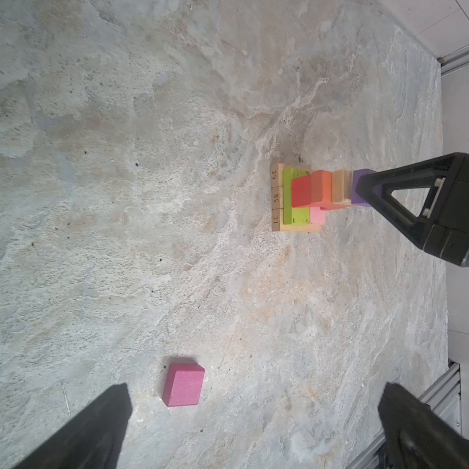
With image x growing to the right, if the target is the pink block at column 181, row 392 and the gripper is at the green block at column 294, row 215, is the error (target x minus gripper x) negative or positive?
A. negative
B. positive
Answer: A. negative
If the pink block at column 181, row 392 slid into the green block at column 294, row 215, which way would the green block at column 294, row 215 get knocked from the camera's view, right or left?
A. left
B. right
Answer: B. right
